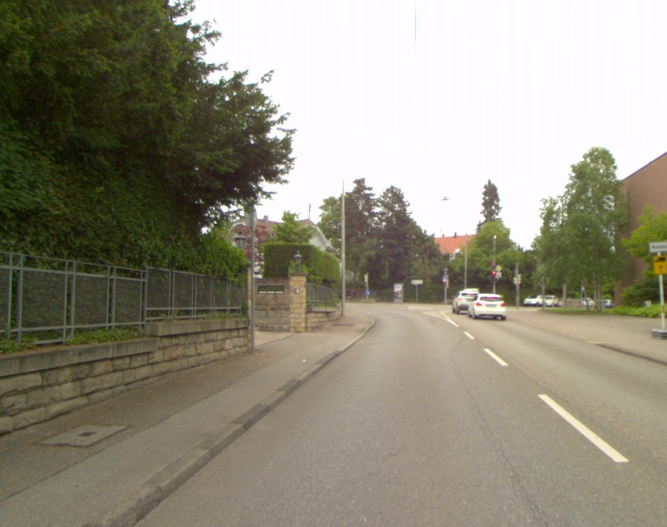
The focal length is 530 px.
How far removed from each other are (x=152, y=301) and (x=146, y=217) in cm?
142

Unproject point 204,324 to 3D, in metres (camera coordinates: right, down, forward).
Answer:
(-2.41, 1.20, 10.65)

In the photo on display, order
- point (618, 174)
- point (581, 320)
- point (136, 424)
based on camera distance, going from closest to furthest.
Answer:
point (136, 424)
point (581, 320)
point (618, 174)

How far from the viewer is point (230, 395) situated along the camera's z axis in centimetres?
840

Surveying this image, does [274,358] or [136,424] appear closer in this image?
[136,424]

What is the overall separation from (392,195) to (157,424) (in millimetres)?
70300

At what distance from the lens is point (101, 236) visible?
24.3ft

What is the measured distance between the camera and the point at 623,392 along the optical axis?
25.7 ft

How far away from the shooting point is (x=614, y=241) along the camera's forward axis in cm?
3231

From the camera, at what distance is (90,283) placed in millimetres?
7443

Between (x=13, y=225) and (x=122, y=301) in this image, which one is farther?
(x=122, y=301)

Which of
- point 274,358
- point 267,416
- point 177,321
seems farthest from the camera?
point 274,358

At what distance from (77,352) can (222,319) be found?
4850 mm

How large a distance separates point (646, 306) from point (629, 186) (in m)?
12.9

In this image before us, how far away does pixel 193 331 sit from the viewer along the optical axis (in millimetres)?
9717

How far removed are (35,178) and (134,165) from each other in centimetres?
214

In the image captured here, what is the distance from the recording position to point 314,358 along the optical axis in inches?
506

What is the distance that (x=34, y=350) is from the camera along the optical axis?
6421 millimetres

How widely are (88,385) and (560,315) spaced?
29931 millimetres

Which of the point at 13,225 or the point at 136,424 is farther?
the point at 136,424

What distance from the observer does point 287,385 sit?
9213mm

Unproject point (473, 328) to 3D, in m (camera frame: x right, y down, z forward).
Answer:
(5.98, 2.71, 21.44)

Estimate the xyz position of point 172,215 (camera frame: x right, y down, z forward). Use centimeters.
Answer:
(-260, -78, 940)
